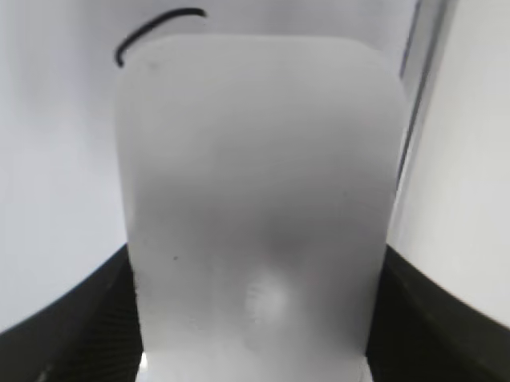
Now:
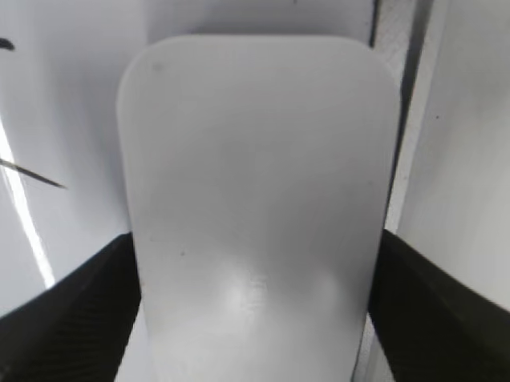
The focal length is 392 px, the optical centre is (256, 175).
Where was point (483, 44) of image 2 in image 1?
[488, 42]
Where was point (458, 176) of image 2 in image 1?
[470, 130]
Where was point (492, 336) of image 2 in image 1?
on the gripper
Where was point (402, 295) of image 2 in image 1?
on the gripper
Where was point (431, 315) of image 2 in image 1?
on the gripper
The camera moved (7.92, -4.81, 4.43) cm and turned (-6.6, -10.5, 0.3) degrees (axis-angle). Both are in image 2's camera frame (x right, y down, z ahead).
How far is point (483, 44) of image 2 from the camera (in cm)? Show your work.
In image 1: (488, 42)
Lens distortion: small
With the camera's turn undone = (488, 42) rotated by (6.6, 10.5, -0.3) degrees = (614, -37)
Shift in x = 614 - 483 = 131 px
Pixels from centre = 614 - 256 = 358 px
Depth = (focal length * move right - pixels from centre * move ahead) / shift = (392 * 7.92 - 358 * 4.43) / 131 = (3104.64 - 1585.94) / 131 = 1518.7 / 131 = 11.6 cm
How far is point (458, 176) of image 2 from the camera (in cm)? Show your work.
In image 1: (470, 130)
Lens distortion: small
With the camera's turn undone = (470, 130) rotated by (6.6, 10.5, -0.3) degrees = (581, 73)
Shift in x = 581 - 458 = 123 px
Pixels from centre = 581 - 256 = 325 px
Depth = (focal length * move right - pixels from centre * move ahead) / shift = (392 * 7.92 - 325 * 4.43) / 123 = (3104.64 - 1439.75) / 123 = 1664.89 / 123 = 13.5 cm
